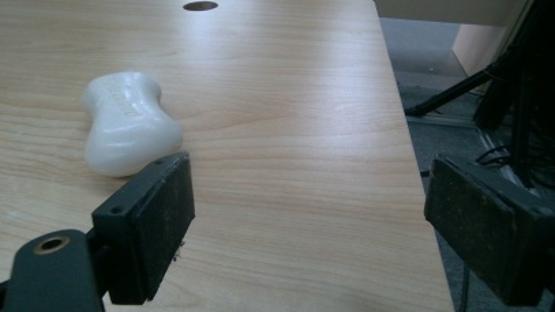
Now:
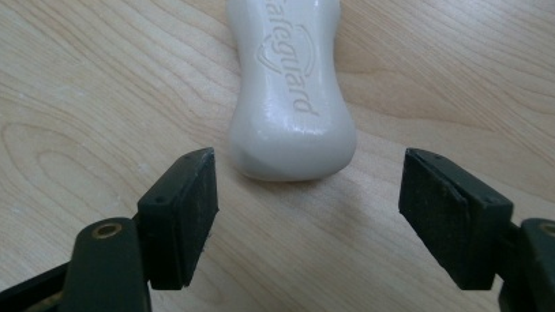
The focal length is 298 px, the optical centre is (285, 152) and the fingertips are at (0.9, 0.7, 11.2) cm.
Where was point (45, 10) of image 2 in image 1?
out of view
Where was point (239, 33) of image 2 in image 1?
[89, 105]
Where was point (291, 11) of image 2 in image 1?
[120, 83]
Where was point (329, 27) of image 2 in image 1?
[148, 85]
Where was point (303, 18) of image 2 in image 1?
[129, 84]
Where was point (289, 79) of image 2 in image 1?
[121, 106]
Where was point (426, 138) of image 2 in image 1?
[242, 131]
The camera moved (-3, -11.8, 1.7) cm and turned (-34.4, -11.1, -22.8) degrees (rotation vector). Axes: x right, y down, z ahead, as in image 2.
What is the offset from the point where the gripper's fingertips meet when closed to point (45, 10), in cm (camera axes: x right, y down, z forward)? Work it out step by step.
In image 1: out of view, so can't triangulate
Depth ≈ 14.9 cm
Right of the camera = (x − centre x) × depth / focal length = (45 − 285) × 14.9 / 298 = -12.0 cm
Down from the camera = (y − centre y) × depth / focal length = (10 − 152) × 14.9 / 298 = -7.1 cm
Offset = (right, down, depth) − fingertips = (-12.0, -7.1, 14.9) − (0.9, 0.7, 11.2) = (-12.9, -7.8, 3.7) cm
Would closing now pinch that exact spot? no
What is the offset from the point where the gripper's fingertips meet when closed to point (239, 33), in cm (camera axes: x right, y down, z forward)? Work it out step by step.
In image 1: (89, 105)
Lens distortion: small
Corrected for the turn = (89, 105) rotated by (34.4, 11.1, 22.8) degrees = (184, -202)
Disparity in y = -202 − 33 = -235 px
Pixels from centre = -202 − 152 = -354 px
Depth = (focal length × move down − pixels from centre × move ahead) / disparity = (298 × (-11.8) − (-354) × 1.7) / (-235) = (-3516.4 − (-601.8)) / (-235) = -2914.6 / (-235) = 12.4 cm
Right of the camera = (x − centre x) × depth / focal length = (239 − 285) × 12.4 / 298 = -1.9 cm
Down from the camera = (y − centre y) × depth / focal length = (33 − 152) × 12.4 / 298 = -5.0 cm
Offset = (right, down, depth) − fingertips = (-1.9, -5.0, 12.4) − (0.9, 0.7, 11.2) = (-2.8, -5.7, 1.2) cm
Would closing now pinch that exact spot? no
